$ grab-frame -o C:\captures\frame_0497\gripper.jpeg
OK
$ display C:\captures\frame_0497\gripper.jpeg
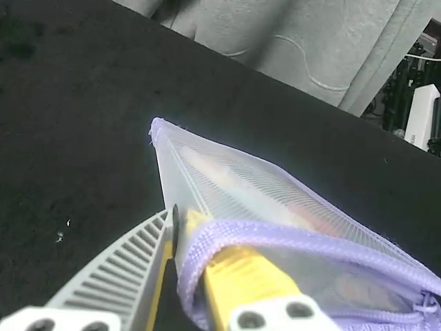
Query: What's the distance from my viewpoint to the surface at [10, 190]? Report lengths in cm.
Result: 29.8 cm.
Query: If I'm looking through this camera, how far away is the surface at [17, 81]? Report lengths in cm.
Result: 33.1 cm.
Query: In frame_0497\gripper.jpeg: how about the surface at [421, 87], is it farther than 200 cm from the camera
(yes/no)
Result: No.
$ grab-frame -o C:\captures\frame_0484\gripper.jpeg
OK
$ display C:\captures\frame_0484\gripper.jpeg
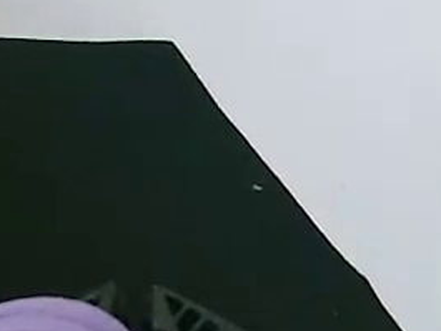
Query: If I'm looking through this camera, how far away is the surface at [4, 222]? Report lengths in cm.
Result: 39.5 cm.
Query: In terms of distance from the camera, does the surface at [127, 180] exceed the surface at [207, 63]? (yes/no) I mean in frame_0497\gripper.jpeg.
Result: No.
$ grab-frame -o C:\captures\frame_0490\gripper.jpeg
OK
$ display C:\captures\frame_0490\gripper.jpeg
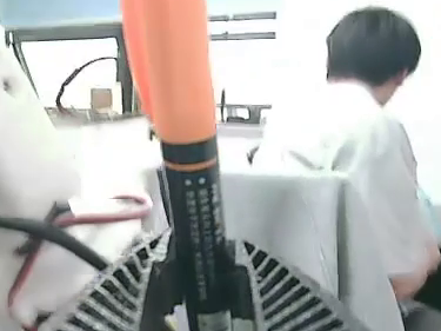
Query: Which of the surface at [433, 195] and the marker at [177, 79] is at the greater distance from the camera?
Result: The surface at [433, 195].
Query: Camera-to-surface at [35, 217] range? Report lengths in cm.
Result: 17.0 cm.
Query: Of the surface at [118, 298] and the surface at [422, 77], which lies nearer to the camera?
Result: The surface at [118, 298].
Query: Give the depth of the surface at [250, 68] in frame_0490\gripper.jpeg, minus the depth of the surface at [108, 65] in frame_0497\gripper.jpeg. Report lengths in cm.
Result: 248.1 cm.
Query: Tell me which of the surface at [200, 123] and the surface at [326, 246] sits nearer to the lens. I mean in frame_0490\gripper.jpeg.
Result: The surface at [200, 123].
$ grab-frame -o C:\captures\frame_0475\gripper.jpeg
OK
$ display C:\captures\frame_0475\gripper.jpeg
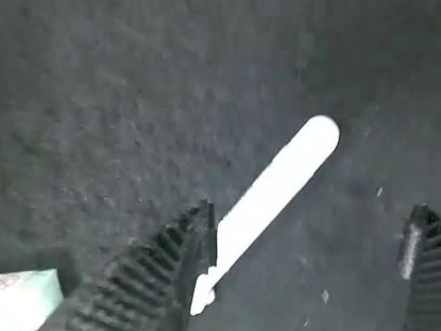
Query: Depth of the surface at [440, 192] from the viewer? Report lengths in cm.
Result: 17.4 cm.
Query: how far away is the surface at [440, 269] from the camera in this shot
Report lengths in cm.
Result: 9.8 cm.
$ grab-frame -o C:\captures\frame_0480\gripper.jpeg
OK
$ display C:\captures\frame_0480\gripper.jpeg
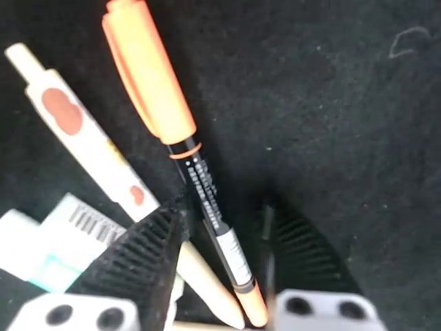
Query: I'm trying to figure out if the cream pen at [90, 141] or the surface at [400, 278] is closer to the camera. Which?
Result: The cream pen at [90, 141].
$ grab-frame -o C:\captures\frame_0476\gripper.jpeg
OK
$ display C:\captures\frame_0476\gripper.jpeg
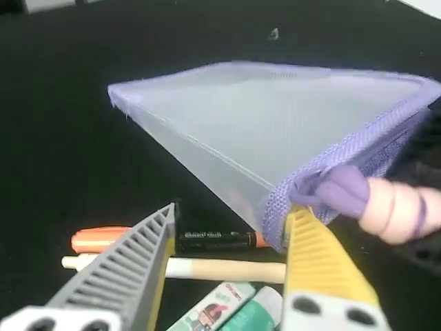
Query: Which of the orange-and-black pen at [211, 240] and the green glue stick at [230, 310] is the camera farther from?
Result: The orange-and-black pen.
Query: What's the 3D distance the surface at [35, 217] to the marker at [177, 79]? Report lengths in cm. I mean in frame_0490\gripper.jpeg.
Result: 9.1 cm.
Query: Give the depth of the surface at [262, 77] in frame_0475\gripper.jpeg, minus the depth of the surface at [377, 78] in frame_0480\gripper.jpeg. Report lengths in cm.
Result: 7.4 cm.
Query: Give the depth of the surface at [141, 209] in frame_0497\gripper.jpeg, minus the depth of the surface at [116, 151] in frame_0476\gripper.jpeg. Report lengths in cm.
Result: 6.2 cm.
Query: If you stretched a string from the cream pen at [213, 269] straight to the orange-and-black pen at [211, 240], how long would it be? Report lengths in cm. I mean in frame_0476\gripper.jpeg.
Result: 2.4 cm.
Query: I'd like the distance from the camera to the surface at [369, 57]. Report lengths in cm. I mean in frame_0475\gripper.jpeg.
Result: 16.0 cm.
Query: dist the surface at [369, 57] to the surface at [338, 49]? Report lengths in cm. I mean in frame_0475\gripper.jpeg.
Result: 1.1 cm.
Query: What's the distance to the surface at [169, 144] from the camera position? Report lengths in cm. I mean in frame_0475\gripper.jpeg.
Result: 18.0 cm.
